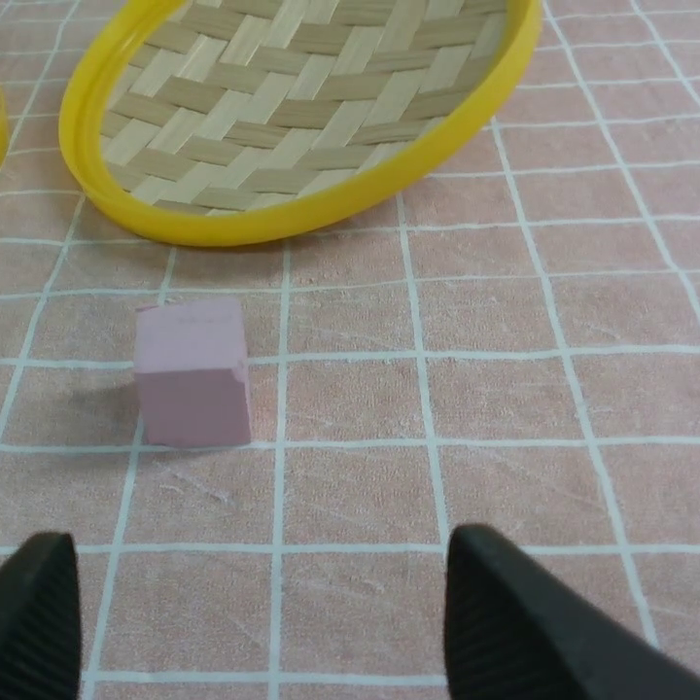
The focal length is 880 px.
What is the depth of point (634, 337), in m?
0.306
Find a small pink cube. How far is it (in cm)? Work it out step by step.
Pixel: (191, 363)
Edge pixels: (185, 303), (197, 447)
Size in pixels = sqrt((197 - 185)**2 + (447 - 303)**2) = 144 px
Physical size ~ 4.7 cm
Distance from the camera = focal length * physical size / size in pixels = 880 * 4.7 / 144 = 28.7 cm
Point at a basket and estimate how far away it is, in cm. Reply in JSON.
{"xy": [260, 113], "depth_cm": 41.7}
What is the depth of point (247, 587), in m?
0.251
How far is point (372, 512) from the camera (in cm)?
26.5
